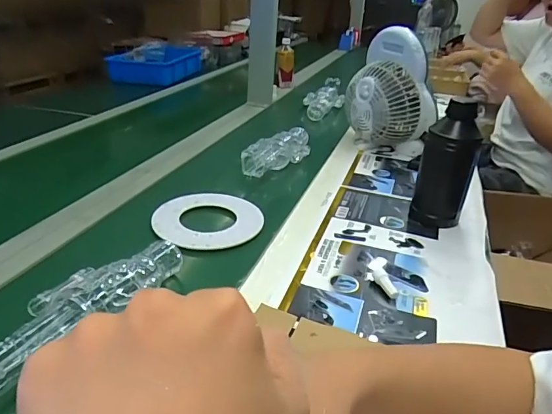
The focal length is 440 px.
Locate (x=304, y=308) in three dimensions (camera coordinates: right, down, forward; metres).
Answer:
(0.038, 0.136, 0.590)

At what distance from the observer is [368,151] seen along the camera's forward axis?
45.28 inches

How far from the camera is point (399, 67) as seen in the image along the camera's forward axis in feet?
3.49

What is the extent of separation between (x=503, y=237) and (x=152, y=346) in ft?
4.59

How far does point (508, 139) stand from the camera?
1.43 meters

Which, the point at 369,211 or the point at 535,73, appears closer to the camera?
the point at 369,211

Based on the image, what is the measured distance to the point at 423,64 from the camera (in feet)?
3.36

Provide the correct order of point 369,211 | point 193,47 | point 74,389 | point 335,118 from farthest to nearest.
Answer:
point 193,47
point 335,118
point 369,211
point 74,389

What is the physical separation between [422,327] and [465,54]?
1.89 m

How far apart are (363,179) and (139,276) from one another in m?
0.60

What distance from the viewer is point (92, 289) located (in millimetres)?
502

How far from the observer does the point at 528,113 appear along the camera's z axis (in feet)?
4.36

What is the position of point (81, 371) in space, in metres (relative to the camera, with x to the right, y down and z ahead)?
(-0.063, 0.053, 0.138)

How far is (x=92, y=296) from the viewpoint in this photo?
495 millimetres

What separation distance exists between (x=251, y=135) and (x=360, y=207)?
0.54 metres

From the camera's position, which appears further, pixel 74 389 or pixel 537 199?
pixel 537 199

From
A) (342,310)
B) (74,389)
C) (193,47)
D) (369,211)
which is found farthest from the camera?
(193,47)

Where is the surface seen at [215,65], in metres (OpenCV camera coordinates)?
(-0.313, -0.722, 2.231)

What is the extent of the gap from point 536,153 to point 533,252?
0.30 m

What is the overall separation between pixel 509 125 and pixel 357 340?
1153 millimetres

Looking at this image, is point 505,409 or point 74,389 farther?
point 505,409

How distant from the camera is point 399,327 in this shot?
56.8cm

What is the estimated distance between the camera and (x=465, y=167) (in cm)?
76.8
